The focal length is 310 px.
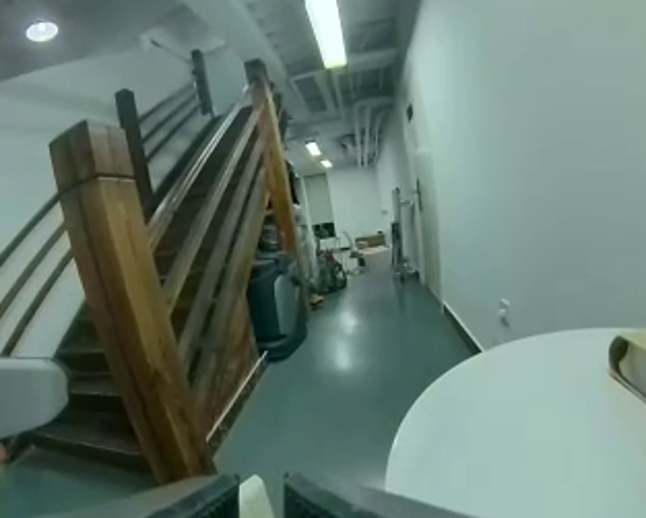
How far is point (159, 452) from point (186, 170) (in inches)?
42.58

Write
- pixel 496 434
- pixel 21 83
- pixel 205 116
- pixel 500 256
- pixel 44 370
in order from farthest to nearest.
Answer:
pixel 205 116
pixel 21 83
pixel 500 256
pixel 496 434
pixel 44 370

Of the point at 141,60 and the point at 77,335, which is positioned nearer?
the point at 77,335

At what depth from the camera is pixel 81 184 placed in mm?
632

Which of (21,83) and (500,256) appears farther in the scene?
(21,83)

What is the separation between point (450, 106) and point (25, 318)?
285.8 cm

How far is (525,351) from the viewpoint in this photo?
0.337m

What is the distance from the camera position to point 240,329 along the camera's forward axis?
5.453 feet

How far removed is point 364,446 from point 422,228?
2.525 meters

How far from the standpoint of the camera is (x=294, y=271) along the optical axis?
7.508 ft

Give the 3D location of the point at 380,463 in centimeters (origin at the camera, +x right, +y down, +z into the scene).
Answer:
(24.8, 75.4, 102.9)

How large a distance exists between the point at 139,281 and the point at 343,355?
5.081 ft

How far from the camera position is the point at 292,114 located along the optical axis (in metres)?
3.993

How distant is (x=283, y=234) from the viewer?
105.18 inches

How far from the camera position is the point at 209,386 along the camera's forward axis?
124.3 cm

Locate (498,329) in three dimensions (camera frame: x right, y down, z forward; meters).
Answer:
(0.847, 0.302, 1.418)

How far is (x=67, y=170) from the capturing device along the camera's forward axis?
0.629 metres

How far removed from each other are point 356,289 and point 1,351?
337.8 centimetres

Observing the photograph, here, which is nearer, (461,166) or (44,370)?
(44,370)

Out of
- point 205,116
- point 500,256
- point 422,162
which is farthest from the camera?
point 205,116

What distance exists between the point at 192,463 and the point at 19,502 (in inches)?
42.75

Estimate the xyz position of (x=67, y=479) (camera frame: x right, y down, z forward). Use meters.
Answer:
(-1.190, 1.013, 0.915)

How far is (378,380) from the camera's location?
164.5 cm
